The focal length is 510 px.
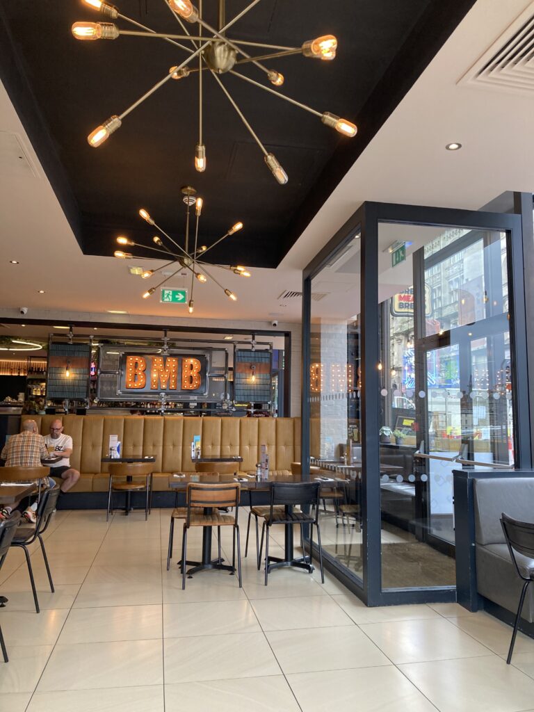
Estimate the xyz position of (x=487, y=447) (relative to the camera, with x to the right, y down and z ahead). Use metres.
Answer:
(1.96, 0.81, 4.52)

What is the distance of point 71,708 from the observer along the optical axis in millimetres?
2457

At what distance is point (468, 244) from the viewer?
4.58 meters

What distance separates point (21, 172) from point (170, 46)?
162cm

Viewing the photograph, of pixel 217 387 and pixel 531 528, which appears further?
pixel 217 387

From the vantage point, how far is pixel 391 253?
447cm

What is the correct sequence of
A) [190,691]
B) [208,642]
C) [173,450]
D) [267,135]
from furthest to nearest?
1. [173,450]
2. [267,135]
3. [208,642]
4. [190,691]

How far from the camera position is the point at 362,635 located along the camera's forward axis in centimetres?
333

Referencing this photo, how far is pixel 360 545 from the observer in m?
4.14

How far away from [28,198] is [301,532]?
428 centimetres

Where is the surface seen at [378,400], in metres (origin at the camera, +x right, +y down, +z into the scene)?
(0.91, 0.36, 4.13)

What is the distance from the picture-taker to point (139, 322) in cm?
976

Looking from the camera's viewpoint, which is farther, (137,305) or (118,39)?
(137,305)

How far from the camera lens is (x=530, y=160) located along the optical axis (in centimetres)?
358

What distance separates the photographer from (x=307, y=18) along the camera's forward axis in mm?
2863

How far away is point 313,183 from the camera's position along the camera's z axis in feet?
15.7

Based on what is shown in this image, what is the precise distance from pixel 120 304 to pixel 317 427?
467cm

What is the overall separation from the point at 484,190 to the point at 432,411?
207 cm

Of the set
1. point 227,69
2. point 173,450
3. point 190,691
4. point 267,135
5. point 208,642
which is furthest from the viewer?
point 173,450

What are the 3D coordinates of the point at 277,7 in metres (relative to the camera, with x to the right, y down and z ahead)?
(0.06, -1.91, 2.79)

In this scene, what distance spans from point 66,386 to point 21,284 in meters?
2.30

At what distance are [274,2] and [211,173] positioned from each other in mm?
2079

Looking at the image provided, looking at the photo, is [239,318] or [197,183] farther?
[239,318]
